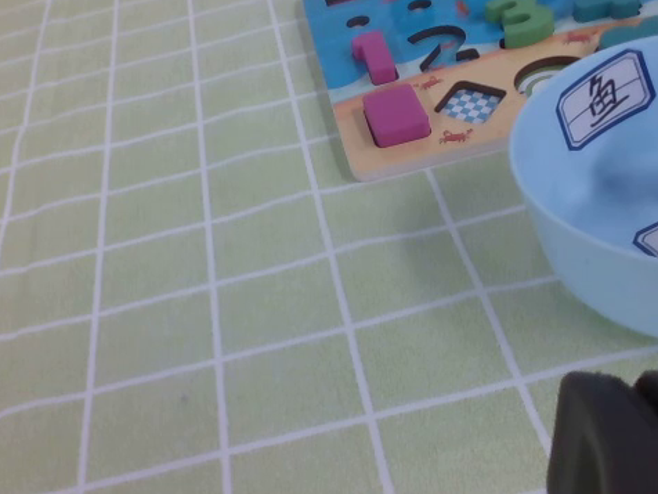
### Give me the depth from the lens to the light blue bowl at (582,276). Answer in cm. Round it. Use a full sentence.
The light blue bowl at (582,276) appears at a camera distance of 29 centimetres.

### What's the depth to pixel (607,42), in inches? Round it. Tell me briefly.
The depth of pixel (607,42) is 17 inches.

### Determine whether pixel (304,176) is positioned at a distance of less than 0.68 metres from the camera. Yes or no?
yes

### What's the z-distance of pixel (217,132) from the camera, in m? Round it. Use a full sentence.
From where the picture was taken, pixel (217,132) is about 0.46 metres away.

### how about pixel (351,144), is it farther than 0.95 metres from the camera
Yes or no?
no

